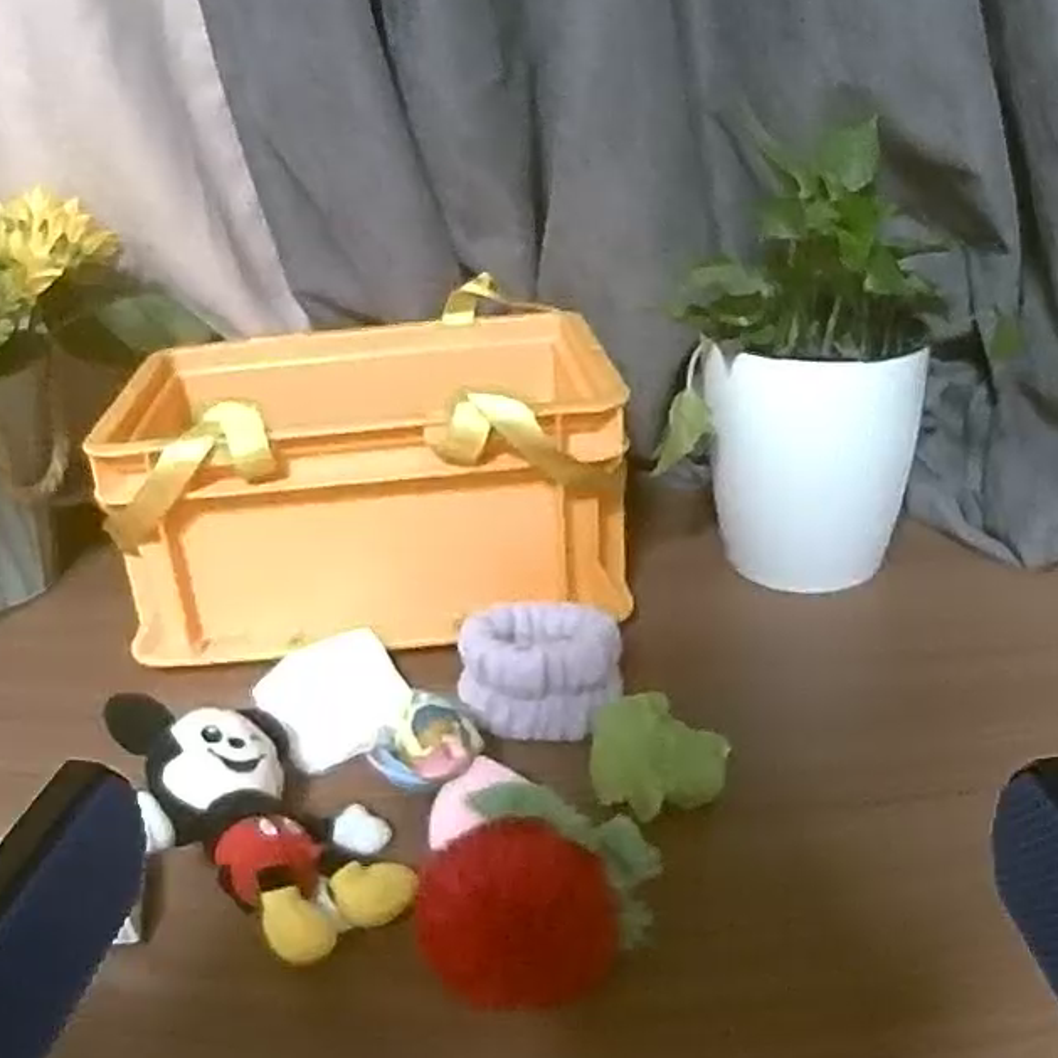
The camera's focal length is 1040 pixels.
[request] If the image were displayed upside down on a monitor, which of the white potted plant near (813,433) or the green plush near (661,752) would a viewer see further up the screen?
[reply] The green plush.
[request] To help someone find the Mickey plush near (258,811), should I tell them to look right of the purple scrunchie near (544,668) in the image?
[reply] No.
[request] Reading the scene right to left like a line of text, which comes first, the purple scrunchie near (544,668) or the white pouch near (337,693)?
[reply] The purple scrunchie.
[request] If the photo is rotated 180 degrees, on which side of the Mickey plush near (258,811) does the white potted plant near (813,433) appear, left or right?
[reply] Left.
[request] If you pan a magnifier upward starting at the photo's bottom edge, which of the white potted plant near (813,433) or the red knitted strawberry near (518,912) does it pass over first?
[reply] The red knitted strawberry.
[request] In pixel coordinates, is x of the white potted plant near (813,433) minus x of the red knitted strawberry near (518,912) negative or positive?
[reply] Positive.
